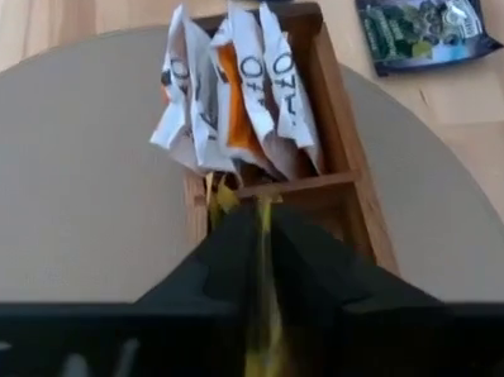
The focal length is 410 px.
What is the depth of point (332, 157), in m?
0.185
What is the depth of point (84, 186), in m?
0.228
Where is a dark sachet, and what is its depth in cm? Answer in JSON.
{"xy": [422, 23], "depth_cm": 25.2}
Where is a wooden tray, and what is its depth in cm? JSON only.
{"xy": [332, 195], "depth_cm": 17.6}
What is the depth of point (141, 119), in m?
0.242
